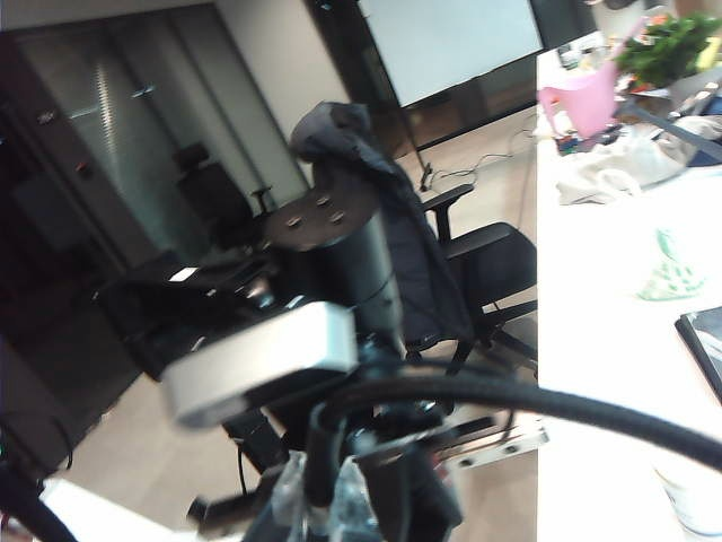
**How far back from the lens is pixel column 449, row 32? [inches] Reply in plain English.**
Looking through the camera, pixel column 449, row 32 is about 170.2 in away.

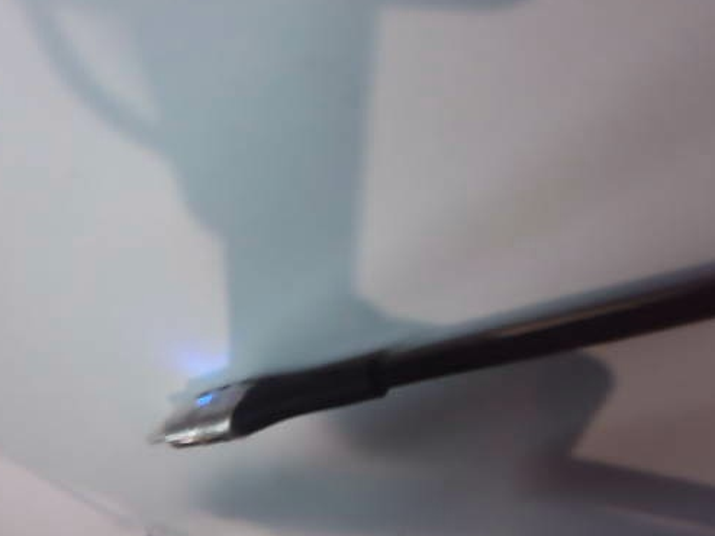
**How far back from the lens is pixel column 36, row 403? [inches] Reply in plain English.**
Looking through the camera, pixel column 36, row 403 is about 5.6 in away.

